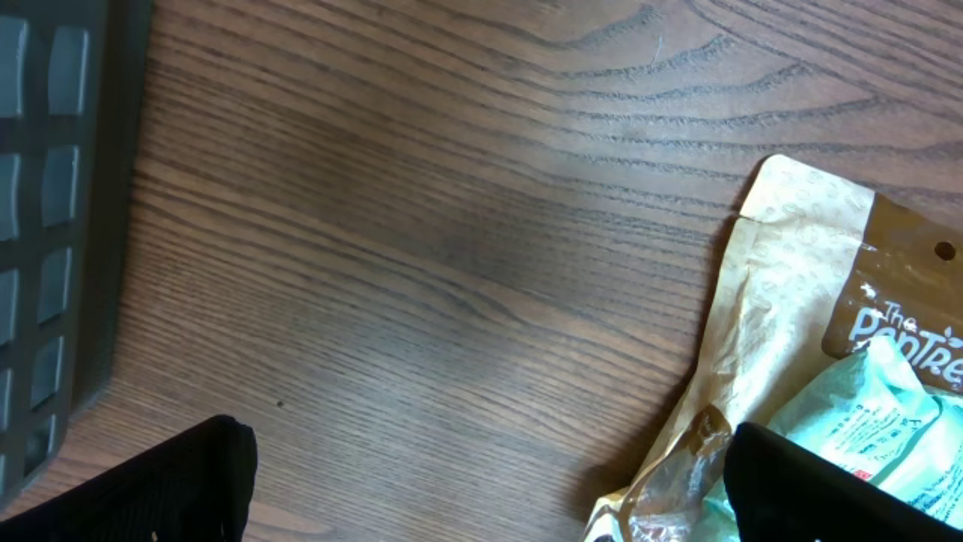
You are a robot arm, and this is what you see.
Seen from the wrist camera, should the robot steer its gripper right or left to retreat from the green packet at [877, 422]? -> left
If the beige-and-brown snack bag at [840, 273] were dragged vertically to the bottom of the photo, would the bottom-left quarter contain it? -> no
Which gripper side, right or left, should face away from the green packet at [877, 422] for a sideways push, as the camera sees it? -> left
